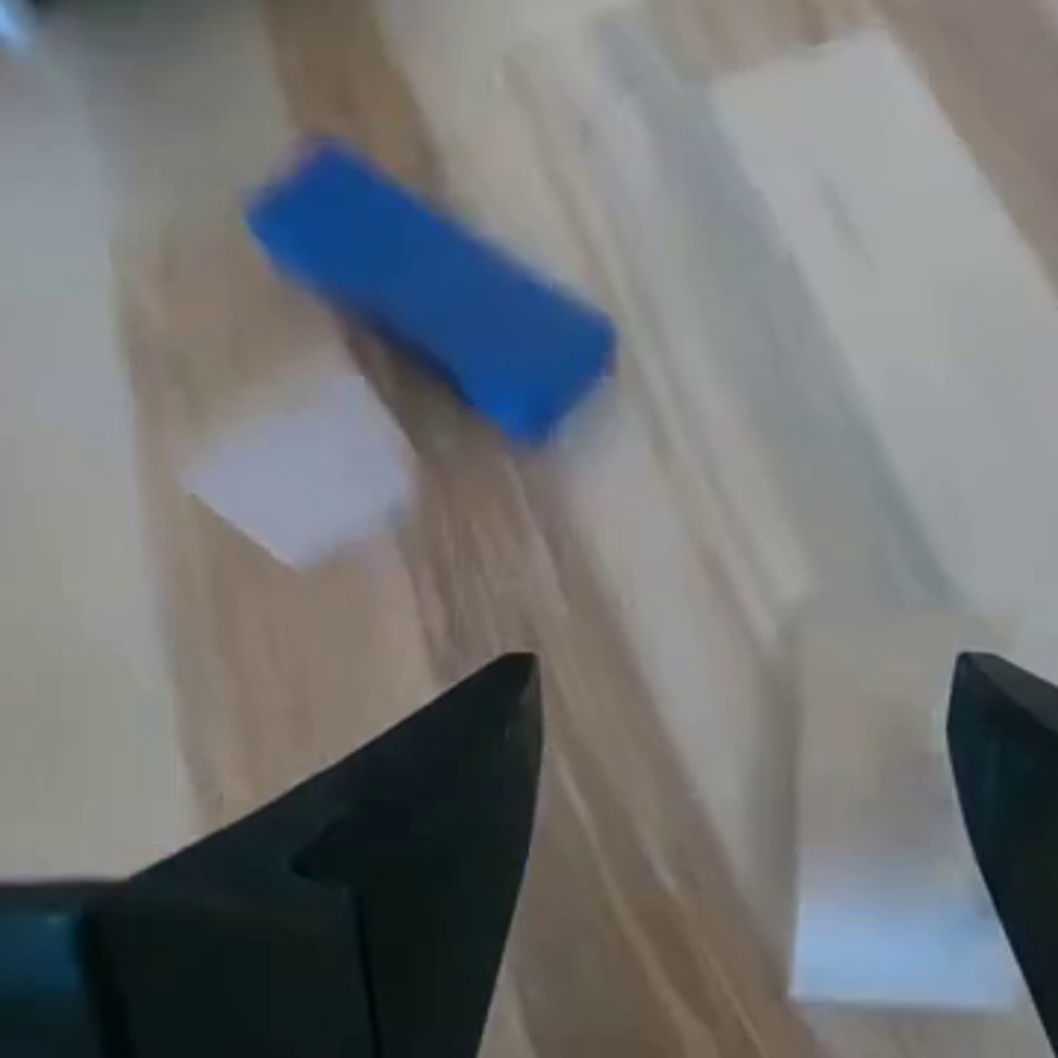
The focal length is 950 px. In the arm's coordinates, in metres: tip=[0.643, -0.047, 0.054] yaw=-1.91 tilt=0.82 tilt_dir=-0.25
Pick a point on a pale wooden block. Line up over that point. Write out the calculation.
Pale wooden block: pixel (886, 824)
Where the gripper would land: (745, 797)
Gap right in the picture ≈ 0.023 m
Gap up in the picture ≈ -0.005 m
Picture right, in the arm's axes = (cos(yaw), sin(yaw)) = (cos(-1.91), sin(-1.91)) = (-0.333, -0.943)
Picture up, in the arm's axes = (-sin(yaw), cos(yaw)) = (0.943, -0.333)
Move = gap right × picture right + gap up × picture up = 0.023 × (-0.333, -0.943) + (-0.005) × (0.943, -0.333) = (-0.012, -0.020) m
Goal = tip + move = (0.643, -0.047) + (-0.012, -0.020) = (0.631, -0.067) m
Distance to move = √((-0.012)² + (-0.020)²) = 0.023 m
Already lined up (within 0.02 m)? 0.023 ≥ 0.02, so no
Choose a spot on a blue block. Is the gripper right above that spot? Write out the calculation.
Blue block: pixel (430, 289)
Where the gripper would land: (745, 797)
Gap right in the picture ≈ -0.059 m
Gap up in the picture ≈ 0.096 m
Picture right, in the arm's axes = (cos(yaw), sin(yaw)) = (cos(-1.91), sin(-1.91)) = (-0.333, -0.943)
Picture up, in the arm's axes = (-sin(yaw), cos(yaw)) = (0.943, -0.333)
Move = gap right × picture right + gap up × picture up = -0.059 × (-0.333, -0.943) + 0.096 × (0.943, -0.333) = (0.110, 0.024) m
Goal = tip + move = (0.643, -0.047) + (0.110, 0.024) = (0.753, -0.023) m
Distance to move = √(0.110² + 0.024²) = 0.113 m
Lined up (within 0.02 m)? 0.113 ≥ 0.02, so no
